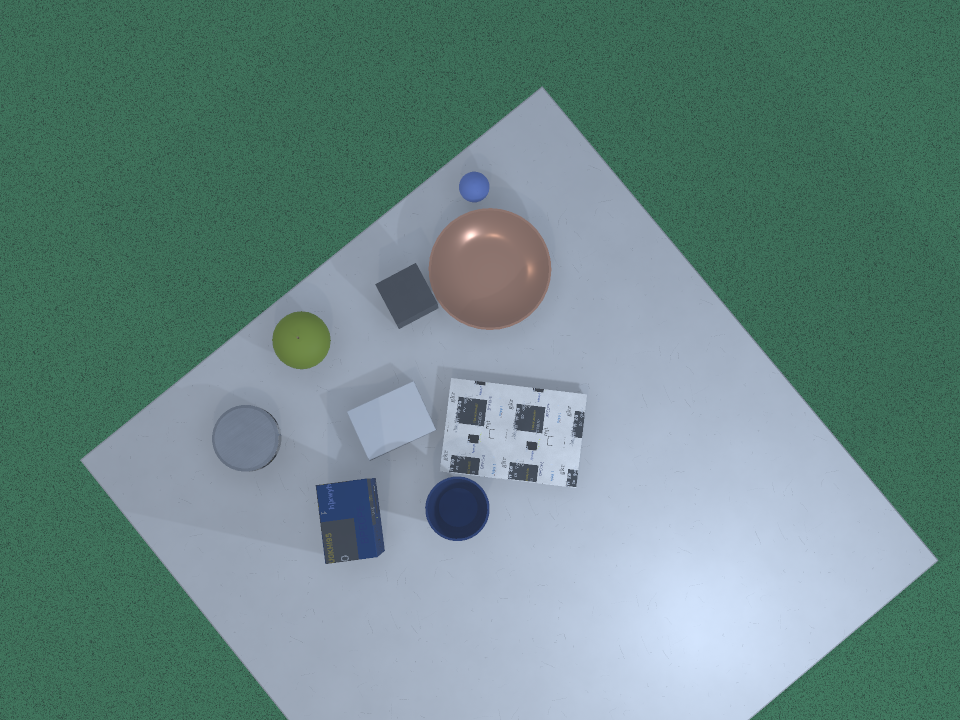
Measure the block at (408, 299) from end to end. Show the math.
Actual size ≈ 6.3 cm
Endpoints: (395, 273), (418, 317)
Apparent size = √((418 − 395)² + (317 − 273)²) = 50 px
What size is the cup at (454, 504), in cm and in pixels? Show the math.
Actual size ≈ 8.0 cm
Endpoints: (443, 480), (471, 537)
Apparent size = √((471 − 443)² + (537 − 480)²) = 64 px
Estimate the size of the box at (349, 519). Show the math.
Actual size ≈ 9.4 cm
Endpoints: (345, 481), (355, 559)
Apparent size = √((355 − 345)² + (559 − 481)²) = 79 px
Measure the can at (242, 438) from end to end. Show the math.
Actual size ≈ 8.6 cm
Endpoints: (212, 438), (280, 438)
Apparent size = 280 − 212 = 68 px
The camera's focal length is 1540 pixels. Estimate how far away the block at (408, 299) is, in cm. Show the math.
Depth = focal length × actual size / apparent size = 1540 × 6.3 / 50 = 194.0 cm
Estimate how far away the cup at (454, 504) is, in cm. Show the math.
Depth = focal length × actual size / apparent size = 1540 × 8.0 / 64 = 192.5 cm
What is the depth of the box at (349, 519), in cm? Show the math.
Depth = focal length × actual size / apparent size = 1540 × 9.4 / 79 = 183.2 cm
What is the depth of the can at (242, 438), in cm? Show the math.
Depth = focal length × actual size / apparent size = 1540 × 8.6 / 68 = 194.8 cm
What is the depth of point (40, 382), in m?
2.62
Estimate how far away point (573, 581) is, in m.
1.98
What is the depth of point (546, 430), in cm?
198.2
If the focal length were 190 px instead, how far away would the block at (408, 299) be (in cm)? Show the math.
Depth = focal length × actual size / apparent size = 190 × 6.3 / 50 = 23.9 cm
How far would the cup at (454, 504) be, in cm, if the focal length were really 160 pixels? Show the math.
Depth = focal length × actual size / apparent size = 160 × 8.0 / 64 = 20.0 cm
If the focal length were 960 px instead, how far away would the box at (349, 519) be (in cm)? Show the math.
Depth = focal length × actual size / apparent size = 960 × 9.4 / 79 = 114.2 cm
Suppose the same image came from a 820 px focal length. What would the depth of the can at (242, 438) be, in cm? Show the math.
Depth = focal length × actual size / apparent size = 820 × 8.6 / 68 = 103.7 cm
